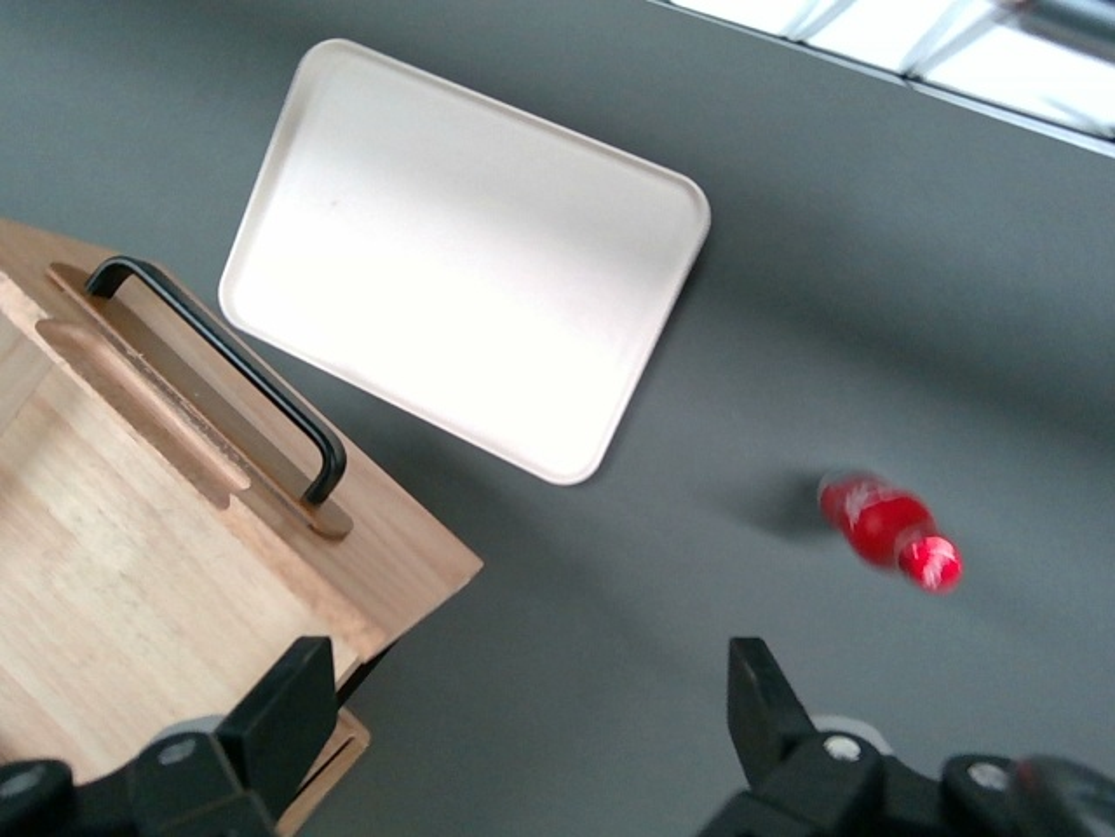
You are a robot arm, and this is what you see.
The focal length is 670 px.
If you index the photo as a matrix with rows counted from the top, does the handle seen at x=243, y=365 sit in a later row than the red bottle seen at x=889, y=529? no
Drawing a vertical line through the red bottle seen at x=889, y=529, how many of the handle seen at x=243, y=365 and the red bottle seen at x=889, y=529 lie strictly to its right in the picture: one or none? none
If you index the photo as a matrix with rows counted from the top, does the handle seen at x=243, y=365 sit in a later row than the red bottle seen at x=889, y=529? no
